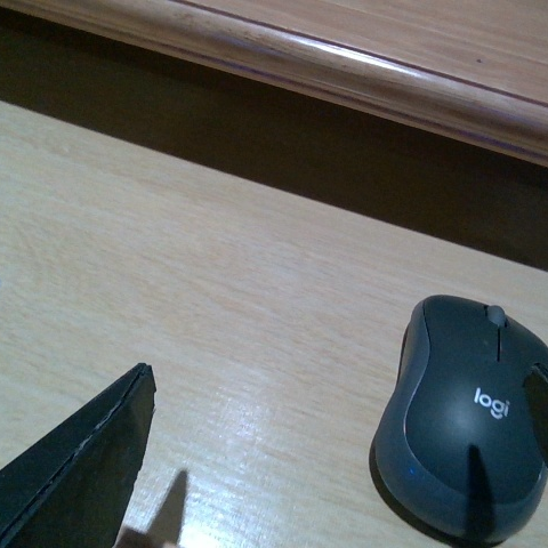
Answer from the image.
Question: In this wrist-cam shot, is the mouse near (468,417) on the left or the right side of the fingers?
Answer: right

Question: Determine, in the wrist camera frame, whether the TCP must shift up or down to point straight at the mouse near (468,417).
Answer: down

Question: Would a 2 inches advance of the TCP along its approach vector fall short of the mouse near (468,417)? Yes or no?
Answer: No.

